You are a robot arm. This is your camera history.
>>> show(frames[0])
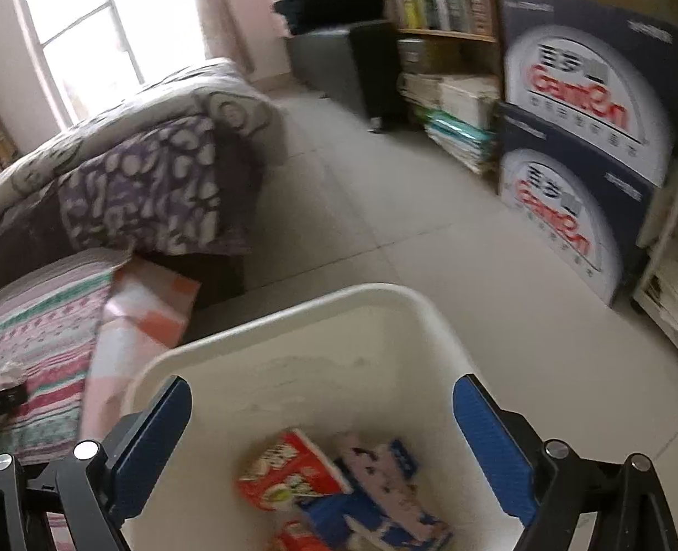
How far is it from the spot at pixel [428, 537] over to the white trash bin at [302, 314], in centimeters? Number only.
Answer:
25.7
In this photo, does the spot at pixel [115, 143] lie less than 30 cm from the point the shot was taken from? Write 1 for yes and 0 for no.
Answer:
0
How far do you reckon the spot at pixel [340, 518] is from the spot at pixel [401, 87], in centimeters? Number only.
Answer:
112.1
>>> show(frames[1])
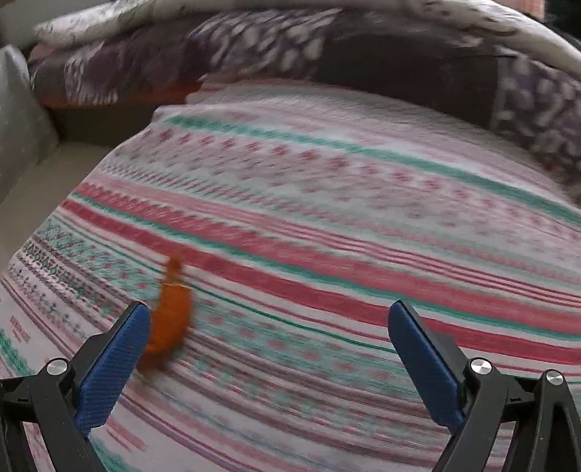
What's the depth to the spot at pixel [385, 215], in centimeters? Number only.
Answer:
22.7
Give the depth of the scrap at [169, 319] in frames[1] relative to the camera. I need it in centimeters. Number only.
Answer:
17.0
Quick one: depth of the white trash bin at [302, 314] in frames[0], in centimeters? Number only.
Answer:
23.2
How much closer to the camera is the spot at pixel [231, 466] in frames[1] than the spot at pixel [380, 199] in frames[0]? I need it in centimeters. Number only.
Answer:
68.3
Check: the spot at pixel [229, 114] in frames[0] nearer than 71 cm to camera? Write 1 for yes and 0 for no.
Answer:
1
